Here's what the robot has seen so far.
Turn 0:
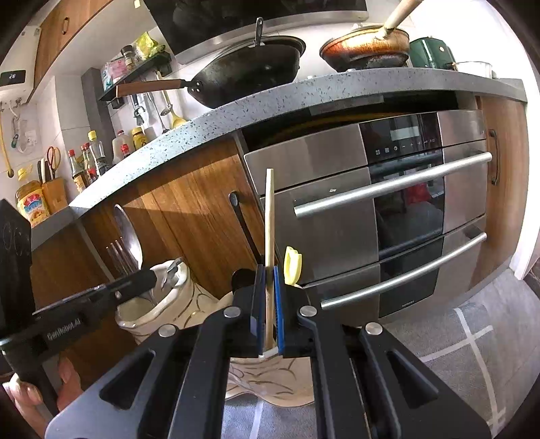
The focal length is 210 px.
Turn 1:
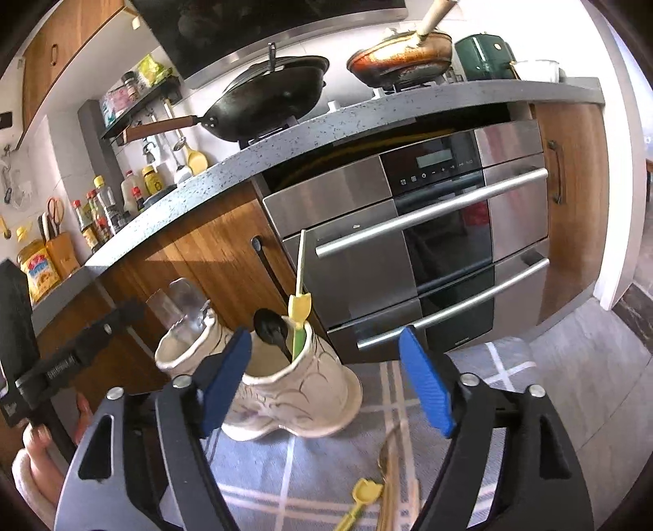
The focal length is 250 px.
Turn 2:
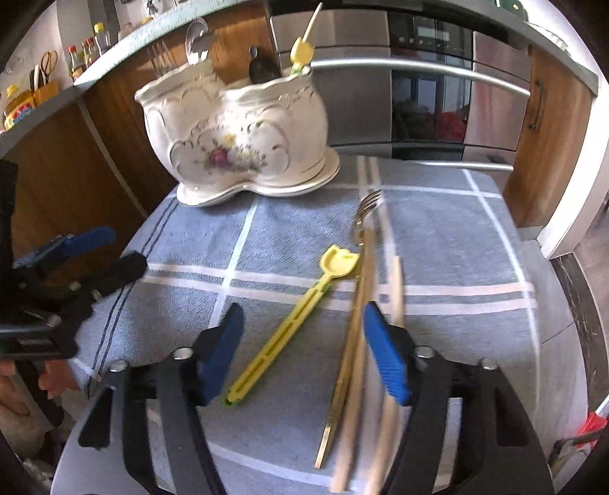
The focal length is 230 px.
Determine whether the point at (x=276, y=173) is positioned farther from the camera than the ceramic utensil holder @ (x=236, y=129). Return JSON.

{"answer": true}

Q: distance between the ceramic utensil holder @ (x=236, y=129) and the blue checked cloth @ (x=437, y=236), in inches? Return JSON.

{"answer_in": 7.4}

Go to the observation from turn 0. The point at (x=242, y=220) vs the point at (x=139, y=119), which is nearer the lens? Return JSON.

{"answer": "point at (x=242, y=220)"}

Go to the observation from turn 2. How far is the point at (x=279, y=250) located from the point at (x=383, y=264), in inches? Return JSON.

{"answer_in": 3.3}

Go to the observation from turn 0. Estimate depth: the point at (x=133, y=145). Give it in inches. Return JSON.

{"answer_in": 30.0}

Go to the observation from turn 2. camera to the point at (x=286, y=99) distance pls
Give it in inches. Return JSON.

{"answer_in": 5.8}

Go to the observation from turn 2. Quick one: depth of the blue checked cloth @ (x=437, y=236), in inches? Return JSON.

{"answer_in": 6.8}

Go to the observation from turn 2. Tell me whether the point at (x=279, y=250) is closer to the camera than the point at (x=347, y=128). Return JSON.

{"answer": true}

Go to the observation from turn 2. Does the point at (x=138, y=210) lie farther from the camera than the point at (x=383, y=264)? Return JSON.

{"answer": true}

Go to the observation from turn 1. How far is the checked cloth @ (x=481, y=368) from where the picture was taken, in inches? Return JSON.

{"answer_in": 8.6}

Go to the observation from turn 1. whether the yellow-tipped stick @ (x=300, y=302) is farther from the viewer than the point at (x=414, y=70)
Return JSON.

{"answer": false}

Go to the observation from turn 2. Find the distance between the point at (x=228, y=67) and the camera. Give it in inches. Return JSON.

{"answer_in": 12.3}

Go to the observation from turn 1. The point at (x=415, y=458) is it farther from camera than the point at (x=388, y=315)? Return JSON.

{"answer": false}

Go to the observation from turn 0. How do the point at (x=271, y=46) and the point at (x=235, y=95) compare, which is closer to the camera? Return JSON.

{"answer": "point at (x=271, y=46)"}

